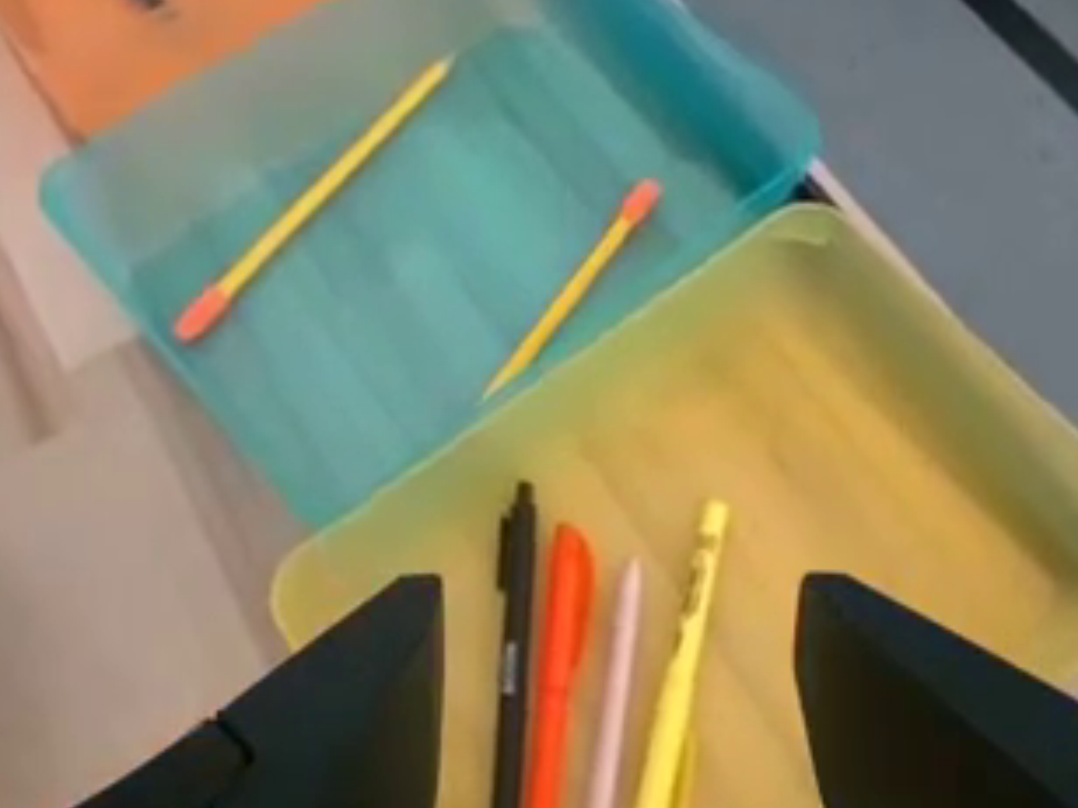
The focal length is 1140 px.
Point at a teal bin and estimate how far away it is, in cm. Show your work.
Location: (596, 99)
Edges: (169, 359), (681, 11)
Apparent span = sqrt((681 - 169)^2 + (359 - 11)^2) = 619 px
Physical span ≈ 27.0 cm
Distance from the camera = focal length * physical span / apparent span = 1140 * 27.0 / 619 = 49.7 cm
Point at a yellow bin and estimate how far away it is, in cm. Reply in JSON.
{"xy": [792, 393], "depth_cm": 47.7}
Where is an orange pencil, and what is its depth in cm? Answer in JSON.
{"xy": [575, 557], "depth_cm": 43.1}
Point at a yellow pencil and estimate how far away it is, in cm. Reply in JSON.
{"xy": [208, 309], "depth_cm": 47.9}
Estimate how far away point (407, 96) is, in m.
0.537
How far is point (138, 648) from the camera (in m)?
0.420
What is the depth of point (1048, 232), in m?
1.577
